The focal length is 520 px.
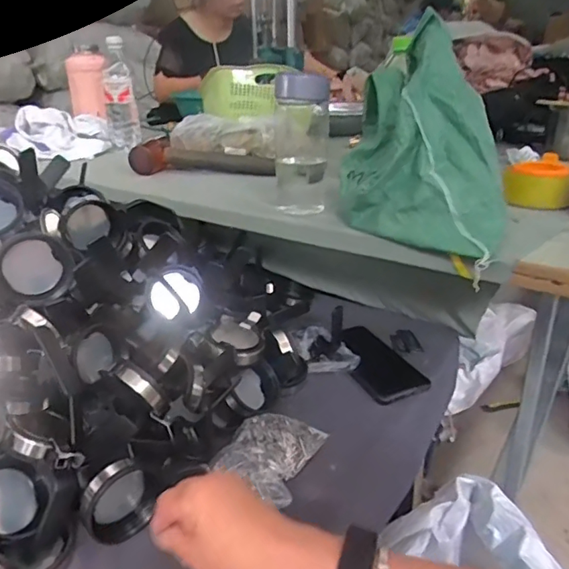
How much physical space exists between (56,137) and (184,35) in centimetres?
90.5

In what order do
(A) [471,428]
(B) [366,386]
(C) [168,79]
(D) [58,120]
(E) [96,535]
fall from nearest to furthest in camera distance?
(E) [96,535] < (B) [366,386] < (D) [58,120] < (A) [471,428] < (C) [168,79]

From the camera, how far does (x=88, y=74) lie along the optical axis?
116.8 centimetres

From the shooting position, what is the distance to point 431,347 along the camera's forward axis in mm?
728

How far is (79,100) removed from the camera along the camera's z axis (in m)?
1.19

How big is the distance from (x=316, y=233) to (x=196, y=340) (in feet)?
0.67

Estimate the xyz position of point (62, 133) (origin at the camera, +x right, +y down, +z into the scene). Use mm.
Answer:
(-448, -305, 1046)

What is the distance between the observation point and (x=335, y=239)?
663 mm

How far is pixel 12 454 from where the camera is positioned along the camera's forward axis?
454 millimetres

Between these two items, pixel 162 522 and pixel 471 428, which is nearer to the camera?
pixel 162 522

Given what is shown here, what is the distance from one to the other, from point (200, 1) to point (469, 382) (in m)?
1.45

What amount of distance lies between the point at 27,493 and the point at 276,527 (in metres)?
0.25

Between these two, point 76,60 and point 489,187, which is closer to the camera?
point 489,187

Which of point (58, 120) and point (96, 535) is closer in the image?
point (96, 535)

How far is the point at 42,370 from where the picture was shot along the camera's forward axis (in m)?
0.47

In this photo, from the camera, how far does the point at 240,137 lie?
90.0 cm

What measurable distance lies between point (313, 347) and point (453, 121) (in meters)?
0.33

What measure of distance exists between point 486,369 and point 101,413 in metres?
1.08

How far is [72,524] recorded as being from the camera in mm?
463

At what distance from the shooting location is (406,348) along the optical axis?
72.3 cm

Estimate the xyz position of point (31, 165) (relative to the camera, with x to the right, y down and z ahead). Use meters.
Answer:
(-0.266, -0.125, 0.544)

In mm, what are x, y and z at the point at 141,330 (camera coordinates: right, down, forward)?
(-167, 53, 604)

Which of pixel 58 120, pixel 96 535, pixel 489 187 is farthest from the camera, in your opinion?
pixel 58 120
